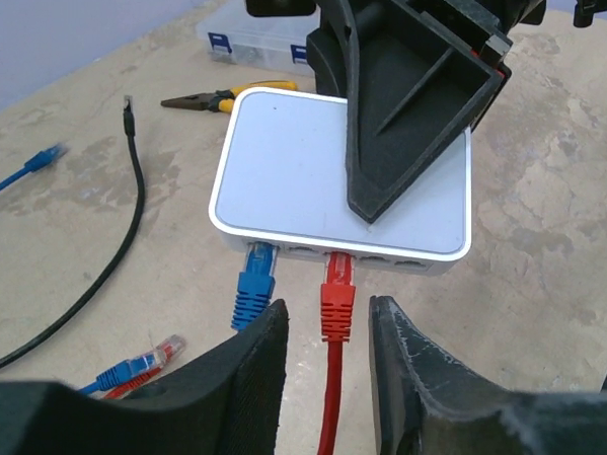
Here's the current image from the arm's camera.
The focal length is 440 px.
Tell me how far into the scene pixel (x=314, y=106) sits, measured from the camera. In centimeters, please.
18.6 centimeters
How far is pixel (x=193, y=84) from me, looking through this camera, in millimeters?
563 millimeters
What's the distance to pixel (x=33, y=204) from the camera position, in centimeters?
45.8 centimeters
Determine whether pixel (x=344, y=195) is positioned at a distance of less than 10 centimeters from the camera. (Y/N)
N
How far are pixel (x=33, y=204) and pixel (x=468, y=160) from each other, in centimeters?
43.4 centimeters
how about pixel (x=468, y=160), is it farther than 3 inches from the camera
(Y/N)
Y
